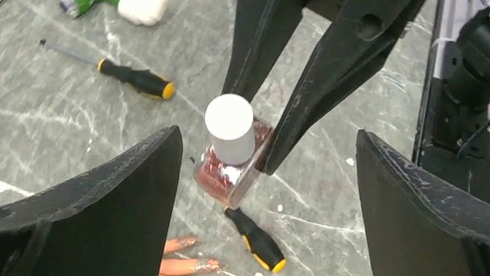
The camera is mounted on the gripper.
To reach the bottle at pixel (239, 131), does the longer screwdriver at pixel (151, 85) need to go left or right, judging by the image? right
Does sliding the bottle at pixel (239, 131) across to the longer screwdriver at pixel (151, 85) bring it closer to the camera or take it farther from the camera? farther
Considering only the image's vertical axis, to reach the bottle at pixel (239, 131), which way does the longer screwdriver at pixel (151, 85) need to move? down
